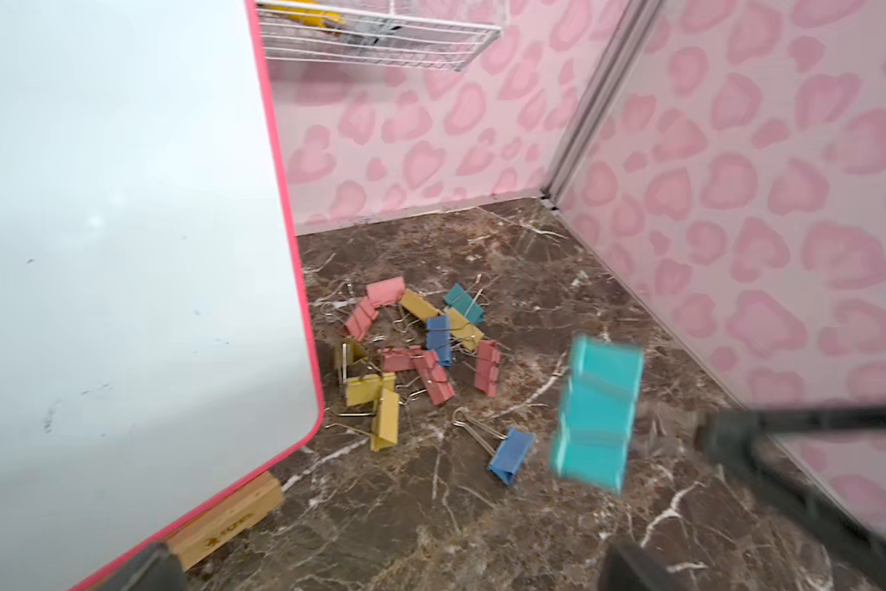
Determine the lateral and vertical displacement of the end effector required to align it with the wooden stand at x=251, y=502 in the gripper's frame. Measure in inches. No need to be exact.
4 inches to the left and 7 inches down

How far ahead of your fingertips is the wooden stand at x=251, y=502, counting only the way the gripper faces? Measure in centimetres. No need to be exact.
16 centimetres

